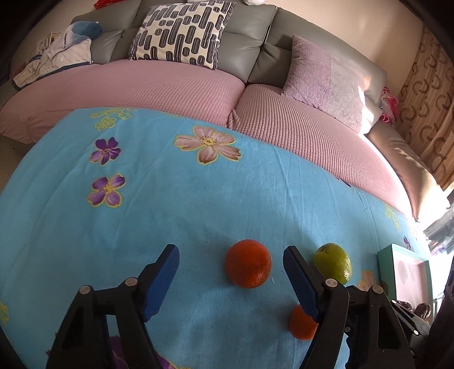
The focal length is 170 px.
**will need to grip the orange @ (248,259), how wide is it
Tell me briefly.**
Looks like 3.6 cm.

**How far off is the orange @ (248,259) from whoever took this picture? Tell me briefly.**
Roughly 12.0 cm.

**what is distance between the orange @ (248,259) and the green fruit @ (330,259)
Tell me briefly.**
About 8.8 cm apart.

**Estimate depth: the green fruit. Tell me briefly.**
Estimated at 14.3 cm.

